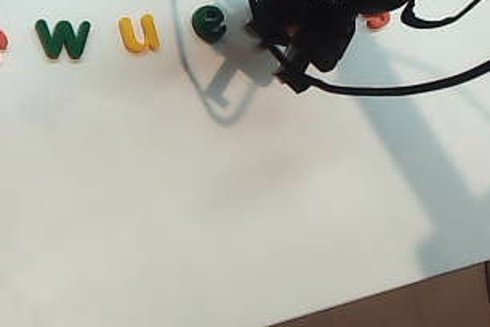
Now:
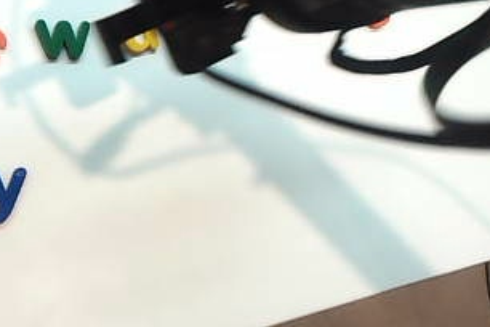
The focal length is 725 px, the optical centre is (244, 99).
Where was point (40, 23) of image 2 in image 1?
[41, 22]
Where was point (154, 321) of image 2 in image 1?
[155, 320]
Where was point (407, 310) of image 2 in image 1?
[407, 310]
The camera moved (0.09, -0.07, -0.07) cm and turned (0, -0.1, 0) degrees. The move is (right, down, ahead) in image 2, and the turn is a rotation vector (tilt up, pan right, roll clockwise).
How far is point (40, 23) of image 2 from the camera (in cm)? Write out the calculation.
Match in image 1: (41, 22)
Lens distortion: small
With the camera's turn undone = (41, 22) rotated by (0, 0.1, 0) degrees = (42, 22)
Disparity in x = 42 - 40 = 2 px, too small to triangulate
Estimated depth ~ 44.2 cm
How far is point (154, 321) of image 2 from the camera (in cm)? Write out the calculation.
Match in image 1: (155, 320)
Lens distortion: small
With the camera's turn undone = (155, 320) rotated by (0, 0.1, 0) degrees = (156, 320)
Disparity in x = 156 - 154 = 2 px, too small to triangulate
Estimated depth ~ 43.1 cm
